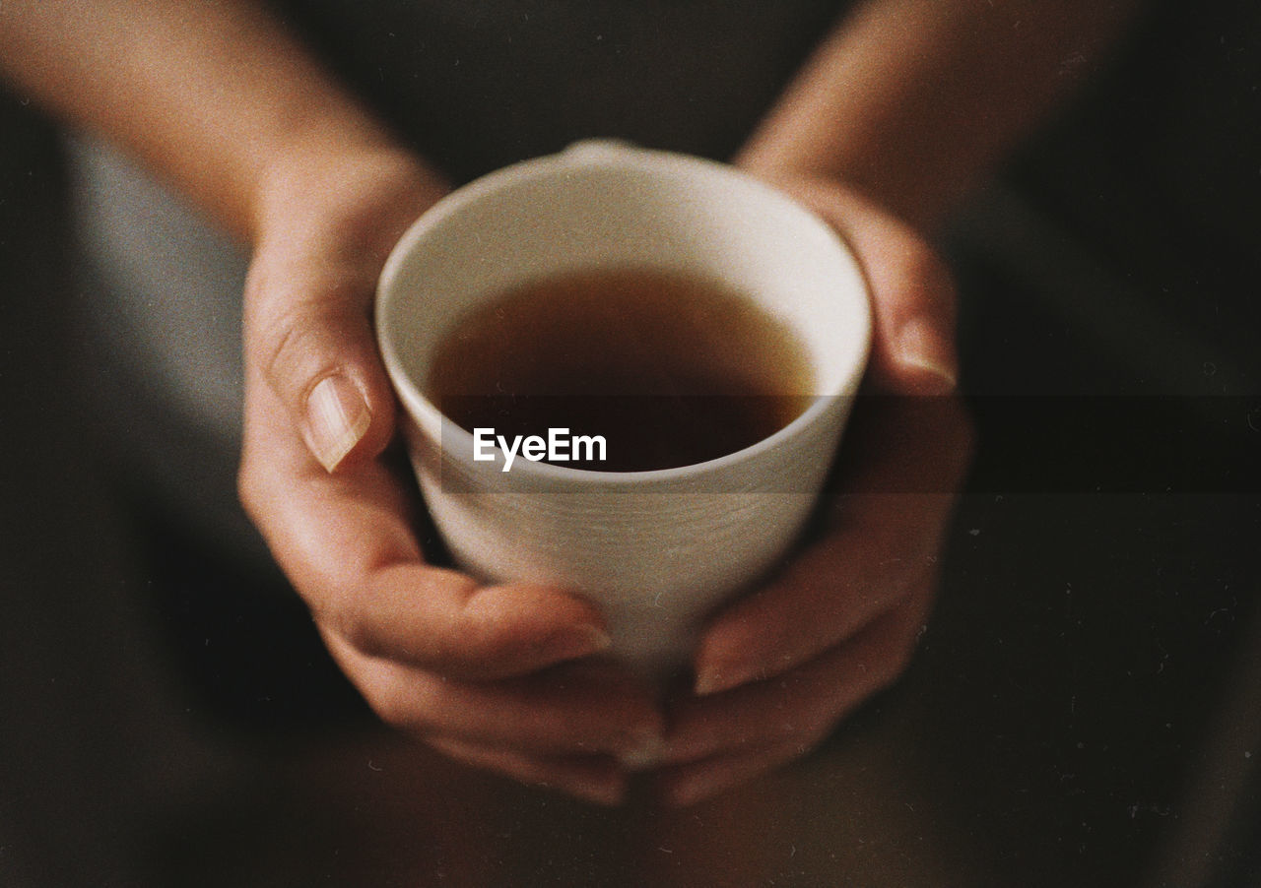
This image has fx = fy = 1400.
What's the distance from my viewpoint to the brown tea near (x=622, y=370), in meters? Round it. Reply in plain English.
The camera sees the brown tea near (x=622, y=370) at a depth of 0.28 m.
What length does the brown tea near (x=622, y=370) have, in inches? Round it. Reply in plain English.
A ruler laid along the brown tea near (x=622, y=370) would read about 3 in.
